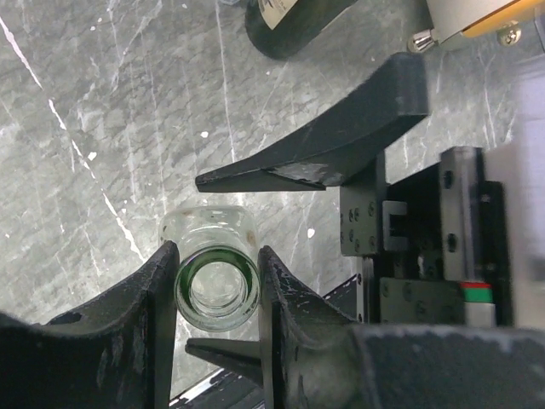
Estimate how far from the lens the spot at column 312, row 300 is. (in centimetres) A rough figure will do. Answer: about 9 cm
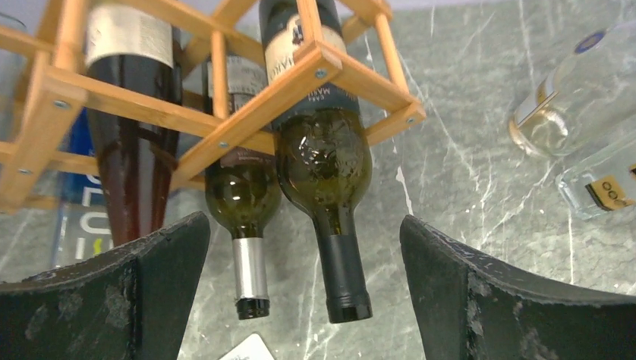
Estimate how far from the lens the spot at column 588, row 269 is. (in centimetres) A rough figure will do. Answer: about 38 cm
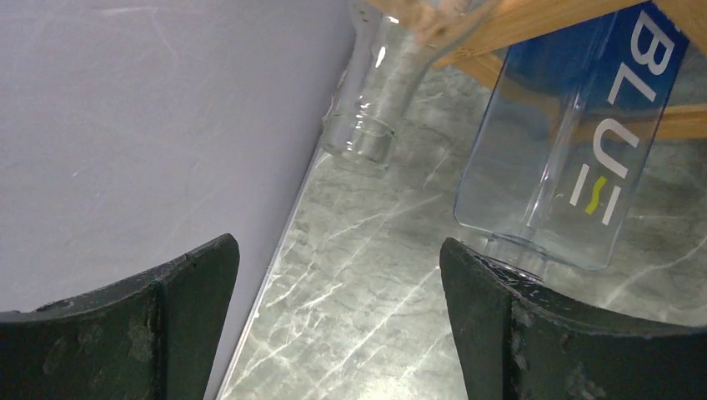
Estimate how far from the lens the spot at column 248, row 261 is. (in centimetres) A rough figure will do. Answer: about 30 cm
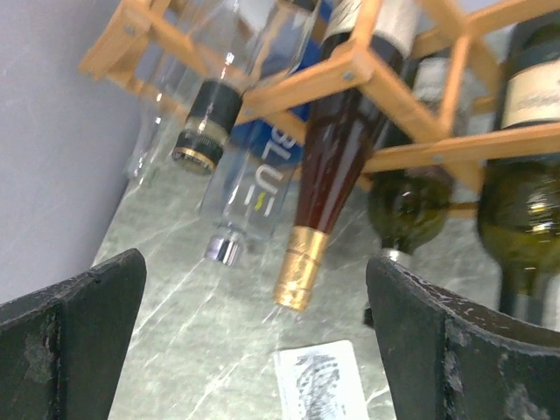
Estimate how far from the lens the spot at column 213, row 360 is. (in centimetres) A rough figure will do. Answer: about 40 cm
